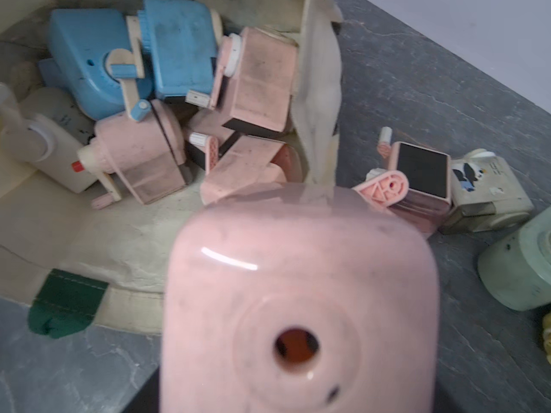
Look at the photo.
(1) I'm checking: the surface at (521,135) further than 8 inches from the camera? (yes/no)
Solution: Yes
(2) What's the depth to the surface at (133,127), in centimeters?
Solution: 24.6 centimeters
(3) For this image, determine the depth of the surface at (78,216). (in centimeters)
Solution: 26.7 centimeters
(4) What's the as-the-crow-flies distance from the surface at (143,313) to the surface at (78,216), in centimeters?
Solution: 11.0 centimeters
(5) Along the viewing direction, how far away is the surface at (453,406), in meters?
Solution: 0.075 meters
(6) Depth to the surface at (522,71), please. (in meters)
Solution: 0.379 meters
